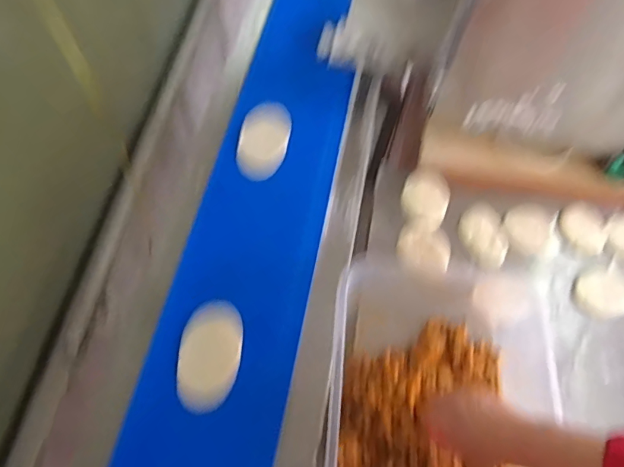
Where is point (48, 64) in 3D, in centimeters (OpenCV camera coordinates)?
(-90.4, -57.9, 157.9)

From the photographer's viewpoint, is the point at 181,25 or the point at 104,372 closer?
the point at 104,372

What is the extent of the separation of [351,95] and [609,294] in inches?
21.94

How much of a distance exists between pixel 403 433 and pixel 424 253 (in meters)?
0.28

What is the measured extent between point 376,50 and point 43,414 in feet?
3.40

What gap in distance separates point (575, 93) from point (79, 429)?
1230mm

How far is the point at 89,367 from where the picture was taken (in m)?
1.11

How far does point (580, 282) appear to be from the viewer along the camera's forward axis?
2.555 ft

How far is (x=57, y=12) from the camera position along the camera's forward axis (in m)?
0.85

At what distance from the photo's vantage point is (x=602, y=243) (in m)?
0.80

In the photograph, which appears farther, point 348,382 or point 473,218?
point 473,218

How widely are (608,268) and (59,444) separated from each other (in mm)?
1167

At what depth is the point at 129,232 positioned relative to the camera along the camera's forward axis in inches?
47.66

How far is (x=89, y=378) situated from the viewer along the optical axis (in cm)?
110.1

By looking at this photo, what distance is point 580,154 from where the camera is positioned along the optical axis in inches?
31.74

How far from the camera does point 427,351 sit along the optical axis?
670 mm

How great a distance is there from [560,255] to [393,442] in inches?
17.40

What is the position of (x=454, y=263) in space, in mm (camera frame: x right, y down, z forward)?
(235, 49, 757)

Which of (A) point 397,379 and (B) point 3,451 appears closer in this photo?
(A) point 397,379

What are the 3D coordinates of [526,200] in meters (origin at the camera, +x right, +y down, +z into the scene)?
(0.379, -0.058, 0.813)

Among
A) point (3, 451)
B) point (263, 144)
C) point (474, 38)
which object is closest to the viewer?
point (263, 144)

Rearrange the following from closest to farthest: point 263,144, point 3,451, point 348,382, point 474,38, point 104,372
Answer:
1. point 348,382
2. point 263,144
3. point 474,38
4. point 3,451
5. point 104,372

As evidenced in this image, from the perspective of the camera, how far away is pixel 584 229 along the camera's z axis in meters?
0.80
